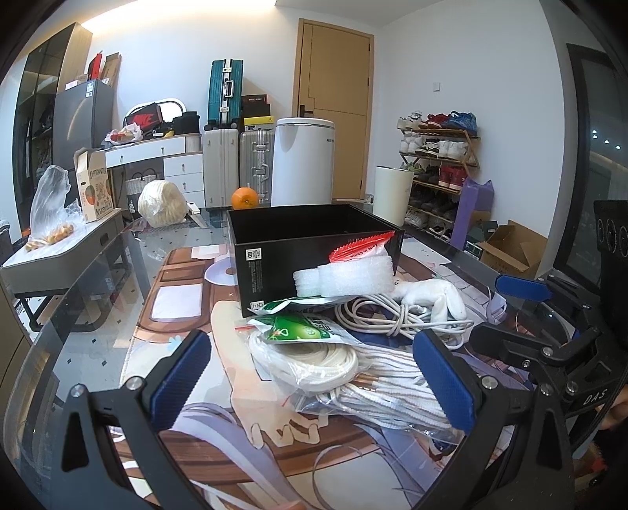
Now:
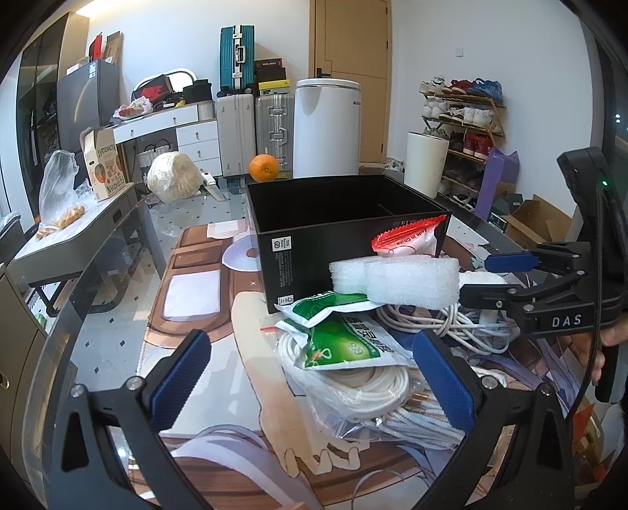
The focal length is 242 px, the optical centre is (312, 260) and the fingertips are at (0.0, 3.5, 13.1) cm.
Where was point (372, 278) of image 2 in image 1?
[324, 277]
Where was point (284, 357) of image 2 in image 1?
[254, 347]
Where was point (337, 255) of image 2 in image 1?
[301, 266]
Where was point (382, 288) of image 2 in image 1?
[331, 284]
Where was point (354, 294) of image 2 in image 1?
[313, 296]
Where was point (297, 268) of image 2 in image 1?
[266, 277]
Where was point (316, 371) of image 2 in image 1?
[277, 351]
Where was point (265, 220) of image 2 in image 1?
[241, 236]
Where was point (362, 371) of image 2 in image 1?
[316, 349]
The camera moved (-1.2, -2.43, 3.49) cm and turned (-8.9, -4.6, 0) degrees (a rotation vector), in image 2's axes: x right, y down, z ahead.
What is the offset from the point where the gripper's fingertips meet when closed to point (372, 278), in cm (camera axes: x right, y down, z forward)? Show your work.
In image 1: (324, 277)
Lens distortion: small
Corrected for the turn = (324, 277) rotated by (8.9, 4.6, 0) degrees = (344, 239)
Parallax in y = 239 − 278 = -39 px
Pixels from centre = 239 − 260 = -21 px
Depth = (focal length × move down − pixels from centre × move ahead) ÷ parallax = (242 × (-2.43) − (-21) × 3.49) ÷ (-39) = (-588.06 − (-73.29)) ÷ (-39) = -514.77 ÷ (-39) = 13.2 cm
Right of the camera = (x − centre x) × depth ÷ focal length = (372 − 312) × 13.2 ÷ 242 = 3.3 cm
Down from the camera = (y − centre y) × depth ÷ focal length = (278 − 260) × 13.2 ÷ 242 = 1.0 cm
Offset = (right, down, depth) − fingertips = (3.3, 1.0, 13.2) − (0.0, 3.5, 13.1) = (3.3, -2.5, 0.1) cm
Is that point where the fingertips would close? no
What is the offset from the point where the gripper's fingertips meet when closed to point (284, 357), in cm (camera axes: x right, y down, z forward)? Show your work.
In image 1: (254, 347)
Lens distortion: small
Corrected for the turn = (254, 347) rotated by (8.9, 4.6, 0) degrees = (276, 305)
Parallax in y = 305 − 357 = -52 px
Pixels from centre = 305 − 260 = 45 px
Depth = (focal length × move down − pixels from centre × move ahead) ÷ parallax = (242 × (-2.43) − 45 × 3.49) ÷ (-52) = (-588.06 − 157.05) ÷ (-52) = -745.11 ÷ (-52) = 14.3 cm
Right of the camera ≈ -1.8 cm
Down from the camera ≈ 6.1 cm
Offset = (right, down, depth) − fingertips = (-1.8, 6.1, 14.3) − (0.0, 3.5, 13.1) = (-1.8, 2.6, 1.2) cm
Is that point where the fingertips would close? no
